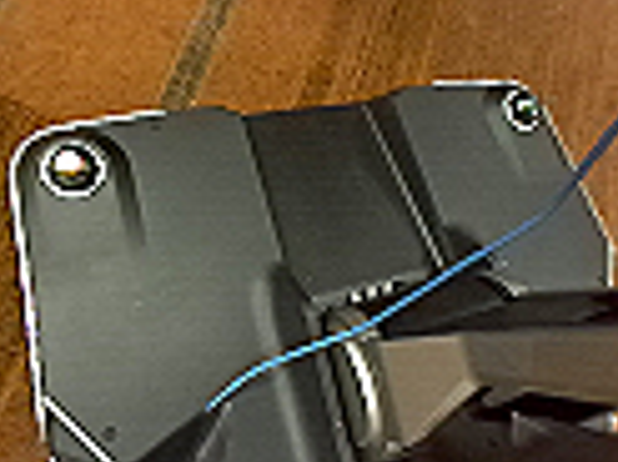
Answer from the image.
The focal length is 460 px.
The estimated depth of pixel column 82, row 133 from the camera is 42.7cm.
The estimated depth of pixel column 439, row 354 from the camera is 30.5cm.
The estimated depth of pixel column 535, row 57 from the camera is 96.0cm.
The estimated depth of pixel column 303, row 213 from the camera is 49.6cm.
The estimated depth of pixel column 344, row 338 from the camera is 35.3cm.
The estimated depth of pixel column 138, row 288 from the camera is 39.8cm.
